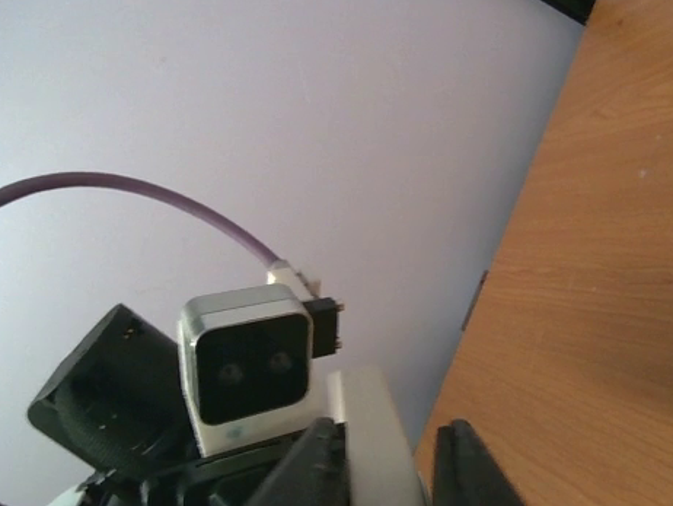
measured depth of pixel (211, 403) ... 203 millimetres
range to pixel (45, 162) ... 668 millimetres
pixel (211, 403) ↔ pixel (45, 162) distance ... 565 millimetres
distance from pixel (657, 448) to pixel (373, 414) ... 331 millimetres
pixel (657, 448) depth value ... 343 millimetres
distance from camera to pixel (587, 146) ... 574 millimetres
3D dist pixel (587, 146) to pixel (564, 314) ... 193 millimetres
